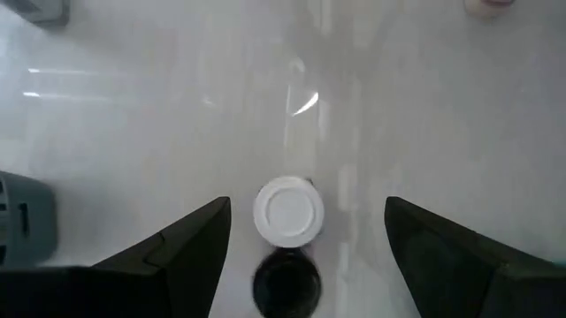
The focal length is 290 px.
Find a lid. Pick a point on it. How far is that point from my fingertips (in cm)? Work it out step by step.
Where the fingertips would meet: pixel (311, 211), depth: about 11.0 cm
Lid: pixel (287, 207), depth: about 18.2 cm
Ahead = object depth - fingertip depth = 18.2 - 11.0 = 7.2 cm
Right of the fingertips: about -0.8 cm
Down from the fingertips: about 1.0 cm
Distance = sqrt(ahead^2 + right^2 + down^2) = sqrt(7.2^2 + (-0.8)^2 + 1.0^2) = 7.3 cm
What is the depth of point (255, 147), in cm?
29.7
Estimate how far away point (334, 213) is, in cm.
28.5
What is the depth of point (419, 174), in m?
0.287
